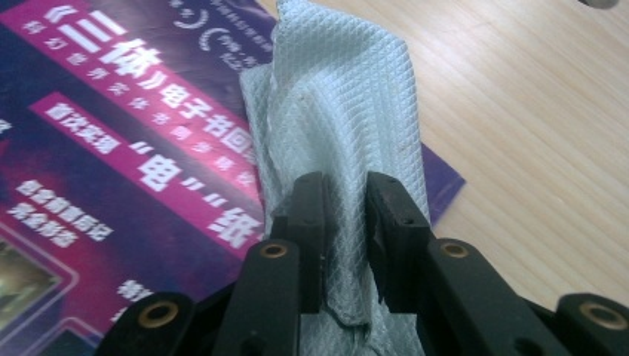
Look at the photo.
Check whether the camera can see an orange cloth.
no
Checking: how far is the cloth from my camera right now? Report lengths in cm. A rough figure will do. Tell me briefly.
11 centimetres, roughly.
